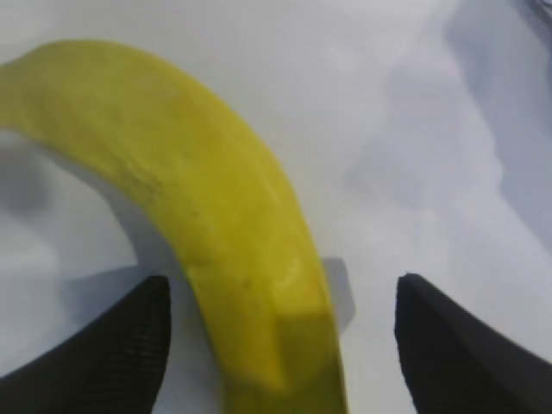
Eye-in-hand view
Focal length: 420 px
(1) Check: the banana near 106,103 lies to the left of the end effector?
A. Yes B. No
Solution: A. Yes
